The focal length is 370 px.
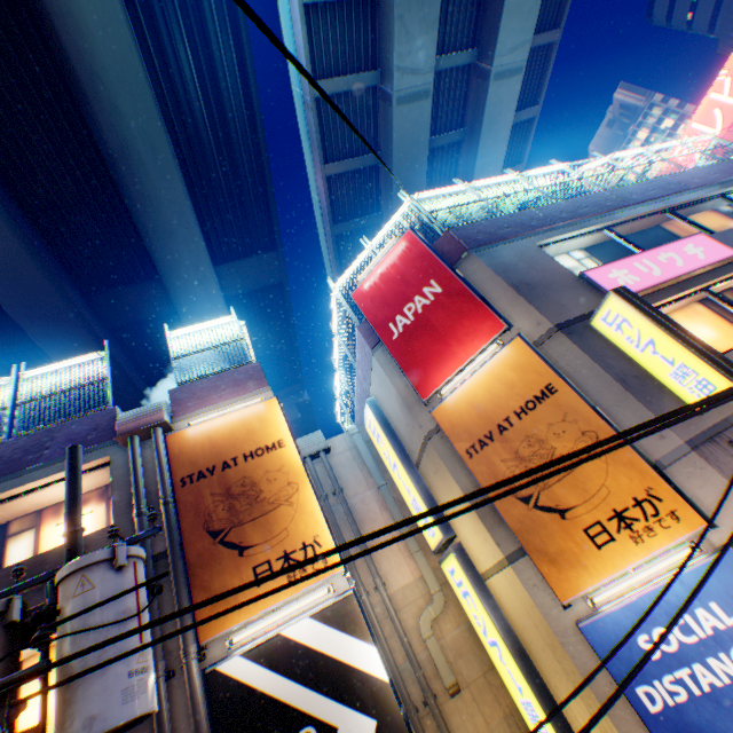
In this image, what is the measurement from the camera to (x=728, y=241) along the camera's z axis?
1016 centimetres

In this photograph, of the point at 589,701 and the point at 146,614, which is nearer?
the point at 146,614

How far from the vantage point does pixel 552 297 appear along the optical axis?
831 centimetres

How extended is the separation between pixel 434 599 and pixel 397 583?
103 cm

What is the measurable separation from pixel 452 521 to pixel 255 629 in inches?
196

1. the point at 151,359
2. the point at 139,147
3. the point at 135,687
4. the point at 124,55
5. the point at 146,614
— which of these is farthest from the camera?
the point at 151,359

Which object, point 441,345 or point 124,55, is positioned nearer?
point 441,345

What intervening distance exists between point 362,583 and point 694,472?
25.4 feet

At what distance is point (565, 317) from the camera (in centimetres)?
789

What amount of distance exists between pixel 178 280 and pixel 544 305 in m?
18.5

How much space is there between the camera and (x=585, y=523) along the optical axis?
6.43 meters

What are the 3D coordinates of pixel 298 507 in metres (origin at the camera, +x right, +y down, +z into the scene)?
(-1.41, 2.92, 7.57)

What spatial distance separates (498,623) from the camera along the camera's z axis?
8.02 metres

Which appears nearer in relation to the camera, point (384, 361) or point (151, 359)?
point (384, 361)

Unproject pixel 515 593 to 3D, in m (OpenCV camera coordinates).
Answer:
(2.99, 4.55, 7.33)

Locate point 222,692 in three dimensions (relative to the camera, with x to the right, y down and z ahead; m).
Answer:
(-2.25, 5.10, 5.74)

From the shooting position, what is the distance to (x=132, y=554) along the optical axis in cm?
424

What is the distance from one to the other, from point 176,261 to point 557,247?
690 inches

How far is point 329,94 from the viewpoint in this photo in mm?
16766

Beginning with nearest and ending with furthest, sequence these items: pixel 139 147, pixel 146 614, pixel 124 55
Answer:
pixel 146 614
pixel 124 55
pixel 139 147

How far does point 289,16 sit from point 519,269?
607 inches

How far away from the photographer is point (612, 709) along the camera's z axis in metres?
5.85

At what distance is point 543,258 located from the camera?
9.29 meters
